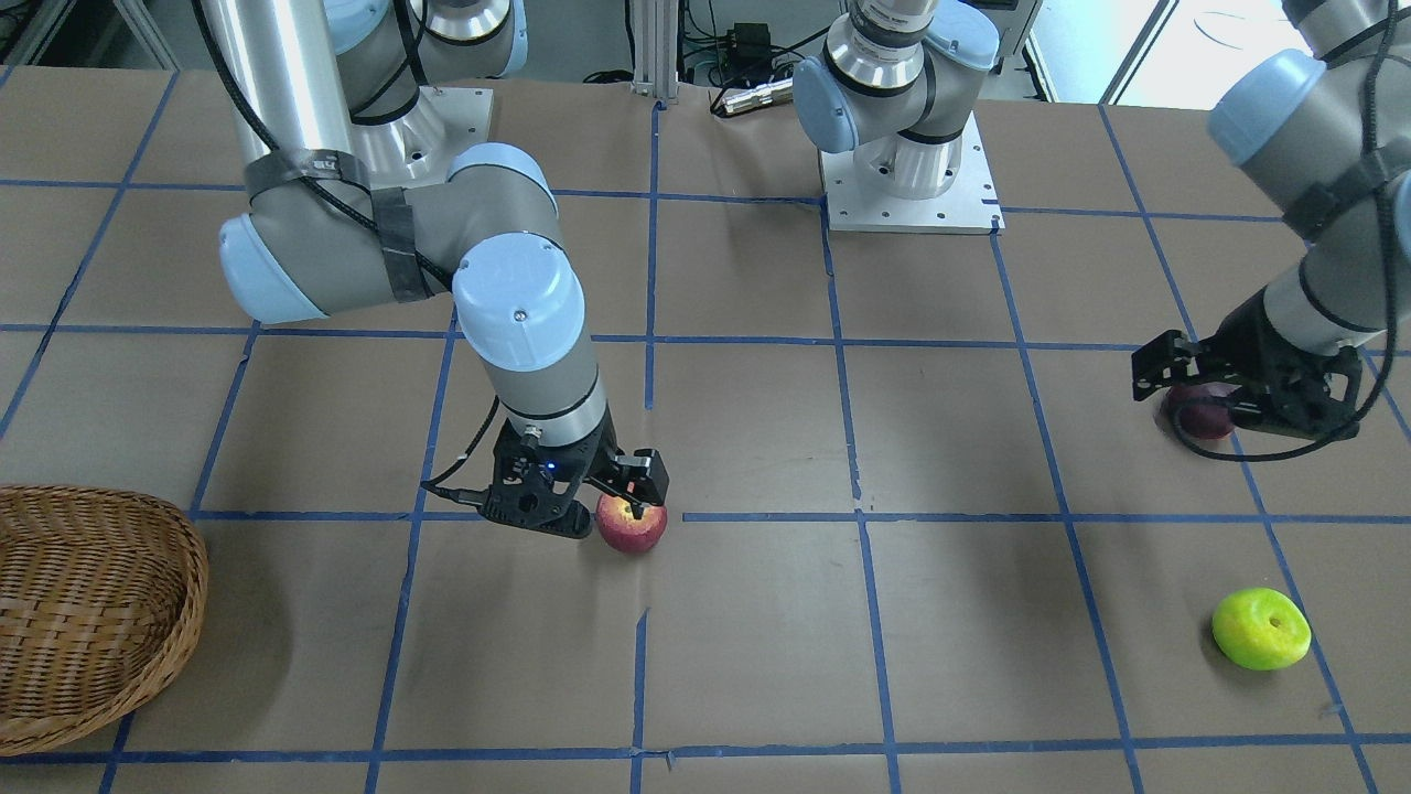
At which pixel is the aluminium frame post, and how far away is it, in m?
(655, 21), 1.086 m
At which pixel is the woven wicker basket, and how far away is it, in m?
(103, 590), 0.768 m
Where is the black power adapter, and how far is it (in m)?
(751, 49), 2.229 m
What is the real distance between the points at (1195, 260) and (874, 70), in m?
0.576
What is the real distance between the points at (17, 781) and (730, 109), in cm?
112.8
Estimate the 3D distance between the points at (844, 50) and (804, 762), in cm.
75.6
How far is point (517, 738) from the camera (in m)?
0.737
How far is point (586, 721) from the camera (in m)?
0.743
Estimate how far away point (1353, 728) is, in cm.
77.4
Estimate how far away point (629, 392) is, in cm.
93.4
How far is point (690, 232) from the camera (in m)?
1.060
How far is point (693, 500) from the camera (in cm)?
86.6
